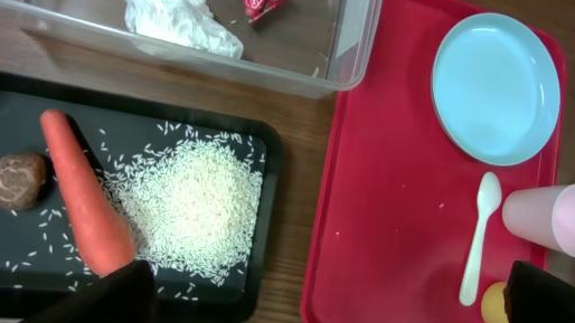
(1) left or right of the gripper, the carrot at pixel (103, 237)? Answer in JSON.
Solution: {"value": "left"}
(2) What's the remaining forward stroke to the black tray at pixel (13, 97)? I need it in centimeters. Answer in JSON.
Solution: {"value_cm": 22.9}
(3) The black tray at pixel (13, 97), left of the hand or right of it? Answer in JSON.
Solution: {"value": "left"}
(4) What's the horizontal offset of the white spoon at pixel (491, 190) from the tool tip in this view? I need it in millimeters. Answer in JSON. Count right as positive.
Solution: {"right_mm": 190}
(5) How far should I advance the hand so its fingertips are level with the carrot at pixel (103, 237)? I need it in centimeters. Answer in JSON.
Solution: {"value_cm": 16.1}
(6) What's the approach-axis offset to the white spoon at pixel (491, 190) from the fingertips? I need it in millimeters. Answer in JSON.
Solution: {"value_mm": 301}
